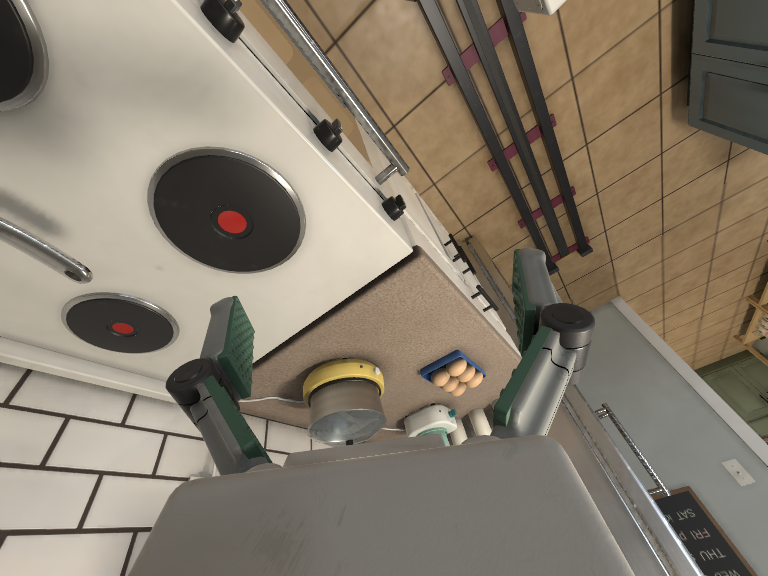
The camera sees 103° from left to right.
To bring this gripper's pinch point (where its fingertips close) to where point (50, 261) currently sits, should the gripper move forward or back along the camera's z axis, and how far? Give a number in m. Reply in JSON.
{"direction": "forward", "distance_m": 0.143}

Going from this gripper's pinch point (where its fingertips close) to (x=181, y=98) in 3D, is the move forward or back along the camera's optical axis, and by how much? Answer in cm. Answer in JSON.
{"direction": "forward", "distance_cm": 15.8}

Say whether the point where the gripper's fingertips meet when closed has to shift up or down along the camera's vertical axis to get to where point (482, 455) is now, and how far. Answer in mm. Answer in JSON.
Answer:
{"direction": "down", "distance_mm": 28}

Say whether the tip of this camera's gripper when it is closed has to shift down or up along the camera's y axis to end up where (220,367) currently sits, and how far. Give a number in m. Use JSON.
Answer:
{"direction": "down", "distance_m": 0.028}

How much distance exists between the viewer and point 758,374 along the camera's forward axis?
362.1 cm

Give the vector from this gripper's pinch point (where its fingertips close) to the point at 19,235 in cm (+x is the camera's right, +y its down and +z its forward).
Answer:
(-33.8, -5.2, 12.7)

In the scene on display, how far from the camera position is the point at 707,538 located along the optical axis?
1.613 meters

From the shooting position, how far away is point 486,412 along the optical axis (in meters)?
1.169

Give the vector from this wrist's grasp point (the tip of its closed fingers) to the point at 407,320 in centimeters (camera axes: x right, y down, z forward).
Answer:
(5.4, 6.6, 48.0)

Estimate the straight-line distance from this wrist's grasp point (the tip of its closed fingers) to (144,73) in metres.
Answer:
0.343

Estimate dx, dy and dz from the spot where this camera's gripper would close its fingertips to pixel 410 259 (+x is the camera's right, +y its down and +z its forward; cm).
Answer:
(5.1, -5.2, 37.4)

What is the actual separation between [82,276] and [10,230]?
63 millimetres

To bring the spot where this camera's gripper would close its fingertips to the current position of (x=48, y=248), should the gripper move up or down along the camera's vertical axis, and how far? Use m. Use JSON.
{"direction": "up", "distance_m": 0.041}

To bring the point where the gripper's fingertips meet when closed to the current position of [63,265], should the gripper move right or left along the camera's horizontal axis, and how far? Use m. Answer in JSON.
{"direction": "left", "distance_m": 0.317}

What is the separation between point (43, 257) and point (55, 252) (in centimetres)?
1.2

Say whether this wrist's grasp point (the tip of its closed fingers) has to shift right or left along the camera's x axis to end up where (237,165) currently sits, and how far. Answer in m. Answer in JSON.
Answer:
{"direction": "left", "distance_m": 0.172}

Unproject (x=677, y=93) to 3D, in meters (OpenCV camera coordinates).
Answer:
(1.303, -0.863, 1.349)

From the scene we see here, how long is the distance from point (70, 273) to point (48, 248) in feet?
0.098

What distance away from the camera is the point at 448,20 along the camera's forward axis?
3.374 feet

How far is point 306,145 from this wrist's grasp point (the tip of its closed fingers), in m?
0.290
